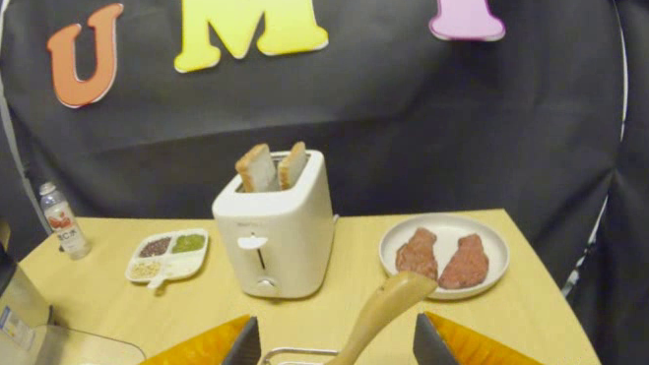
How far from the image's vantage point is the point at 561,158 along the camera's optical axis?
0.598 meters

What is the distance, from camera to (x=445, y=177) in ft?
2.179

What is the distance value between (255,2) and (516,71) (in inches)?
23.19

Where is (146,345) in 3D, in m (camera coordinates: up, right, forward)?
(-0.250, -0.249, 0.328)

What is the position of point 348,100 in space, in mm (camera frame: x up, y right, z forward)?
(191, 48, 632)

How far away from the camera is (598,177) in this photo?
0.589 metres

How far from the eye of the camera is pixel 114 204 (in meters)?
0.784

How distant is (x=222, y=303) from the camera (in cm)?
41.2

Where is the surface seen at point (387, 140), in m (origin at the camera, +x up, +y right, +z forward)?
(0.102, 0.132, 0.653)

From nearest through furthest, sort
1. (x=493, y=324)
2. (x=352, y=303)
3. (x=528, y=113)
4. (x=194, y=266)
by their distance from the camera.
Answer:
(x=493, y=324)
(x=352, y=303)
(x=194, y=266)
(x=528, y=113)

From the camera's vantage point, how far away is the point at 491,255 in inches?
16.33

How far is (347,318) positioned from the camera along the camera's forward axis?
364 millimetres

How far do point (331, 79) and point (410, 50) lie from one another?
17.6 centimetres

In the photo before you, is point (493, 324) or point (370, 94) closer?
point (493, 324)

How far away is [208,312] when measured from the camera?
0.395 meters

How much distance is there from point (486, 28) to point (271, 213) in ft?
1.970

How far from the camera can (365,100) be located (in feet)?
2.060

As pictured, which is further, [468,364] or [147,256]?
[147,256]

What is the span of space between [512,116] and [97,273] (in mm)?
951

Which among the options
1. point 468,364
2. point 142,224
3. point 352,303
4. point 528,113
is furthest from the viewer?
point 142,224

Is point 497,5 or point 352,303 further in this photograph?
point 497,5

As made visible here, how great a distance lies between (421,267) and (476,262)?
0.080 metres

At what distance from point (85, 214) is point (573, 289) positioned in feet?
5.169
